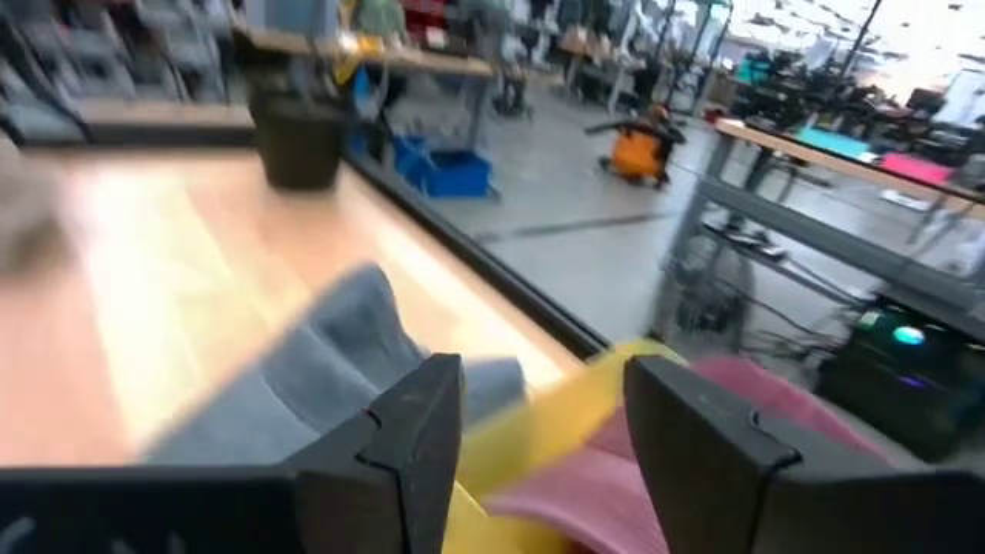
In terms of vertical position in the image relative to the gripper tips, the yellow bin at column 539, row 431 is further down.
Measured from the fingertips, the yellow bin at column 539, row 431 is 0.172 m away.
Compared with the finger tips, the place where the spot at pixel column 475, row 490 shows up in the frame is lower.
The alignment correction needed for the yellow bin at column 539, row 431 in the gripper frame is 0.013 m to the right and 0.116 m down.
